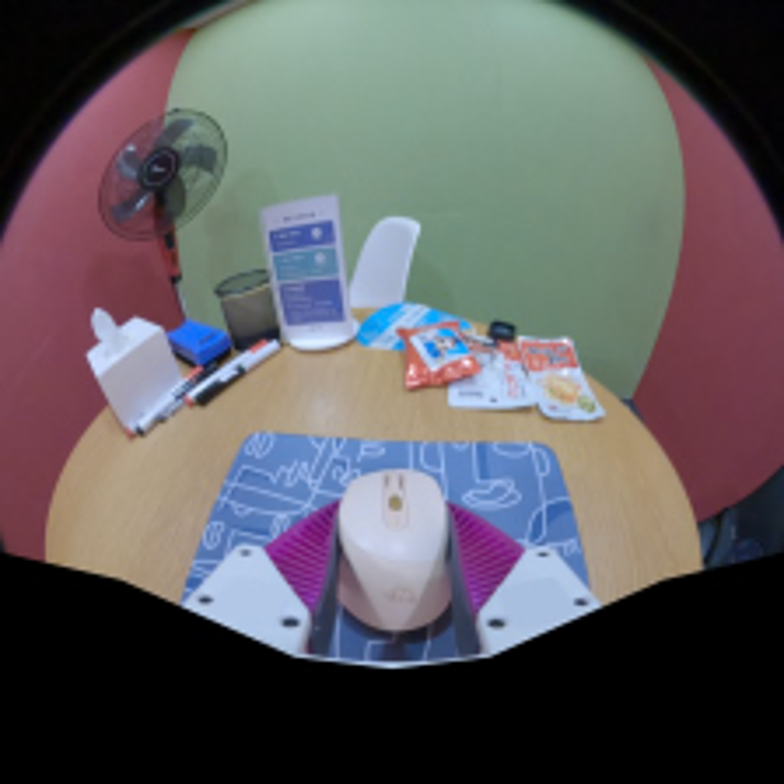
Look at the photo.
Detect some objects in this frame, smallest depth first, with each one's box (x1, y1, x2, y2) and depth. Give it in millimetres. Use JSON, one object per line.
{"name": "blue mouse pad", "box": [182, 434, 588, 662], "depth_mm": 244}
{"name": "white food pouch", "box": [518, 336, 606, 420], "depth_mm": 328}
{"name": "white sign stand", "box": [259, 196, 357, 350], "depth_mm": 331}
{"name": "white food pouch", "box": [448, 343, 536, 410], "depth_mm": 338}
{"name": "marker pen", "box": [136, 360, 220, 434], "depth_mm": 348}
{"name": "orange snack packet", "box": [396, 322, 480, 388], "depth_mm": 350}
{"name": "blue whiteboard eraser", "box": [168, 318, 231, 368], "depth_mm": 365}
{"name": "marker pen", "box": [186, 340, 280, 406], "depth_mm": 395}
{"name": "blue plastic packet", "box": [357, 301, 476, 350], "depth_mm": 438}
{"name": "white chair", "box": [350, 217, 420, 308], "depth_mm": 806}

